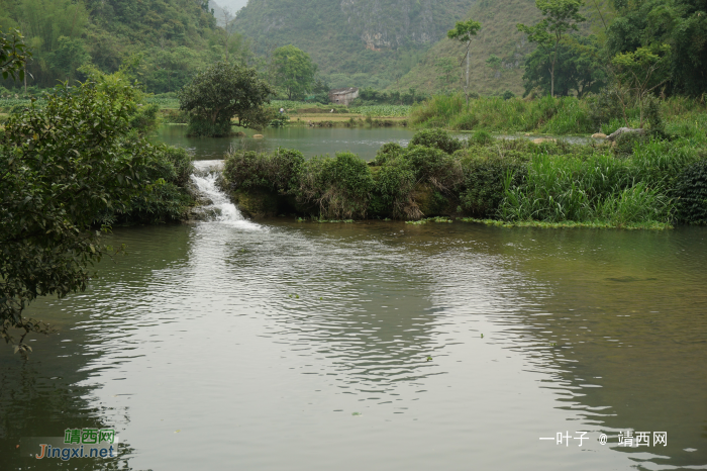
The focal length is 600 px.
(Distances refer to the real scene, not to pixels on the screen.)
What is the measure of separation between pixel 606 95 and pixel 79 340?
28.8 metres

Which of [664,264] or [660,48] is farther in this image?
[660,48]

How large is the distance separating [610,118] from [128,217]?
23732 mm

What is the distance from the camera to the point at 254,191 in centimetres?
1680

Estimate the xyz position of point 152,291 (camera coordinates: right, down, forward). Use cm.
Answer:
(-307, 85, 909)

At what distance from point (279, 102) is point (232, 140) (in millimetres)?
47308

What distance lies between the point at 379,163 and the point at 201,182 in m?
5.16

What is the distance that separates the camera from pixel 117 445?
15.4ft

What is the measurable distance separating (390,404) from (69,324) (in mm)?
4406

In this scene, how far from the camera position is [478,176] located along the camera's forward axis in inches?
647

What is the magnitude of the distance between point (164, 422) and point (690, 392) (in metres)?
4.84

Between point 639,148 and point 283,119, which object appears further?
point 283,119

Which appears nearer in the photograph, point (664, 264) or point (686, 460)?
point (686, 460)

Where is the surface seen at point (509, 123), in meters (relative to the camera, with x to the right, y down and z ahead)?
(9.29, -6.65, 35.53)

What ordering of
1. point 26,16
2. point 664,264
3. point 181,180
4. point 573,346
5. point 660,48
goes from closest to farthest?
point 573,346, point 664,264, point 181,180, point 660,48, point 26,16

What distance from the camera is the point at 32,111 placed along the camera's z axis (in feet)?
18.9

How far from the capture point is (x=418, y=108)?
140ft

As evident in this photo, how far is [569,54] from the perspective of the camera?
64812 millimetres

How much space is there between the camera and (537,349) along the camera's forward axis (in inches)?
269

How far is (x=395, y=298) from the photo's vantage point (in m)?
8.82

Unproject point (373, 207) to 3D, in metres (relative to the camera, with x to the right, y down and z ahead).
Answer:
(0.54, -0.76, 16.42)

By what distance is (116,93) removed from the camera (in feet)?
20.8

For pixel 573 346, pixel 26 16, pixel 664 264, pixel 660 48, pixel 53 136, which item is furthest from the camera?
pixel 26 16
